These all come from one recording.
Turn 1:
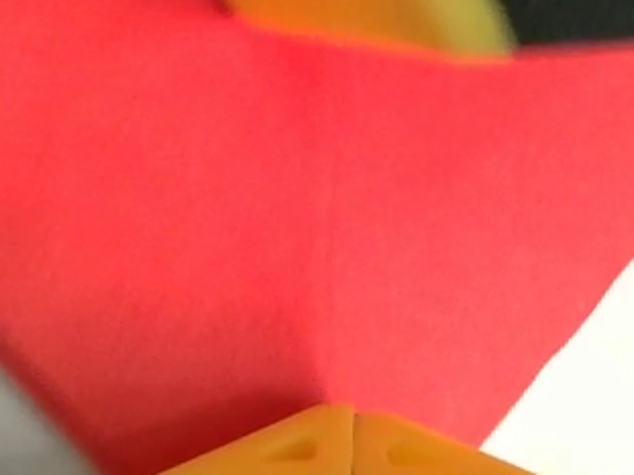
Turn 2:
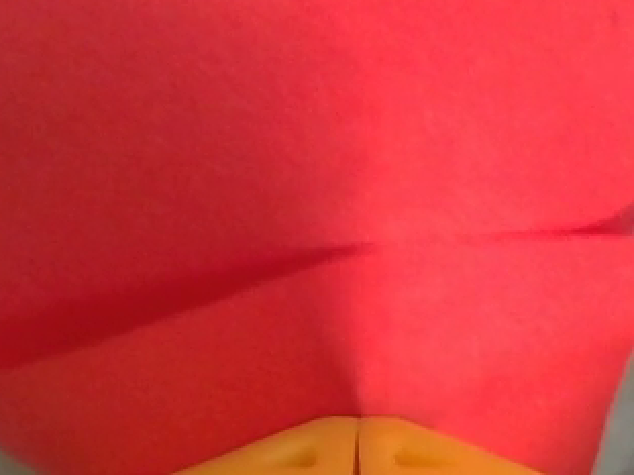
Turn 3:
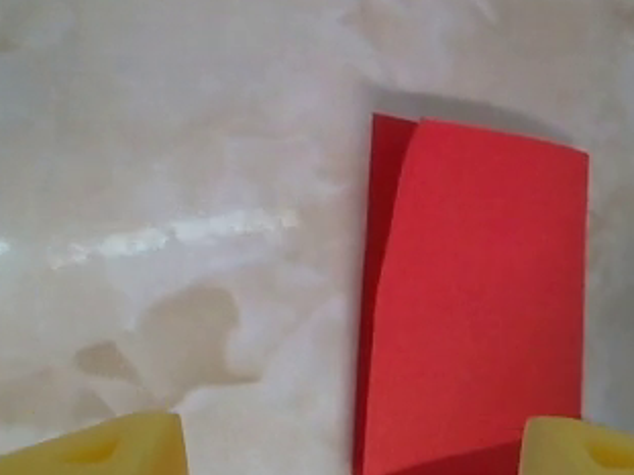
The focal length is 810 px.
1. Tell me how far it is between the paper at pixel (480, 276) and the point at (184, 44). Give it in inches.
4.5
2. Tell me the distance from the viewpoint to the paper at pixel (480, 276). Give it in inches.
9.6
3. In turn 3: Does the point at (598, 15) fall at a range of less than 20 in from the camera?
Yes.
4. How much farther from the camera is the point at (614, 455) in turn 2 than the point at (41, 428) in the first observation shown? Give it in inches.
1.9
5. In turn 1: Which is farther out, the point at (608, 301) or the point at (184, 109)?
point at (608, 301)
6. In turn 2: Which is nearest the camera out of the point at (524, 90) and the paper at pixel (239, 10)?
paper at pixel (239, 10)
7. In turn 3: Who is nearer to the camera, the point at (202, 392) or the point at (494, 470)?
point at (202, 392)
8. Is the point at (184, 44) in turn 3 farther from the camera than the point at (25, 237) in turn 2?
Yes.
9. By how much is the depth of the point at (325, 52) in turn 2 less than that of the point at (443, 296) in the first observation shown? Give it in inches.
1.1
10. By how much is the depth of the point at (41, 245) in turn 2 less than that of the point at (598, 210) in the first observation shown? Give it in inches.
2.0
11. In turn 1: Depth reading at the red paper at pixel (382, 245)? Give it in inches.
4.0
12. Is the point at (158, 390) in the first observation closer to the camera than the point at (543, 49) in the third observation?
Yes.
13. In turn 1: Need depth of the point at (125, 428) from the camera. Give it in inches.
3.4
